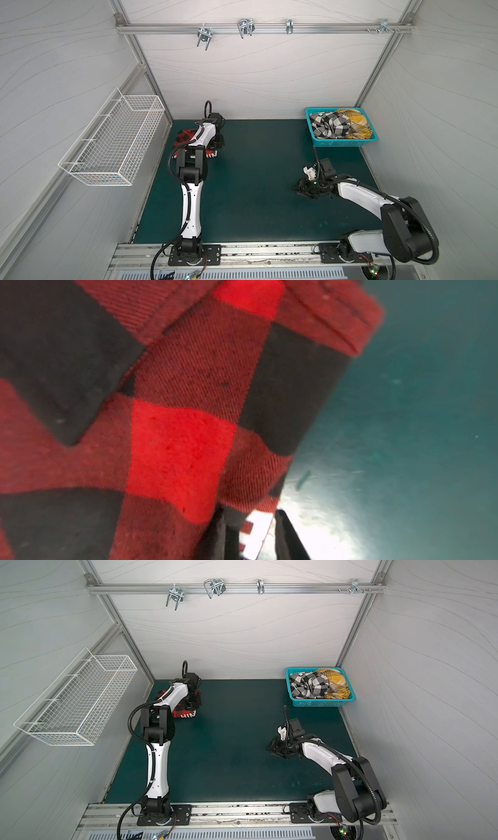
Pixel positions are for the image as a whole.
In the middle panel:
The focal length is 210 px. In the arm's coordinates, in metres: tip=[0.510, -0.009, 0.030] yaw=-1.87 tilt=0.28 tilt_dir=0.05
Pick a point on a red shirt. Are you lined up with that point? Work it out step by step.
Red shirt: pixel (165, 437)
Spot straight below the gripper: (249, 519)
Gap right in the image ≈ -0.030 m
Gap up in the image ≈ 0.043 m
Image right, in the arm's axes = (cos(yaw), sin(yaw)) = (cos(-1.87), sin(-1.87)) = (-0.295, -0.956)
Image up, in the arm's axes = (-sin(yaw), cos(yaw)) = (0.956, -0.295)
Move = gap right × image right + gap up × image up = -0.030 × (-0.295, -0.956) + 0.043 × (0.956, -0.295) = (0.050, 0.016) m
Goal = tip + move = (0.510, -0.009) + (0.050, 0.016) = (0.560, 0.007) m
Length of the move = √(0.050² + 0.016²) = 0.052 m
Lined up (within 0.02 m)? 0.052 ≥ 0.02, so no
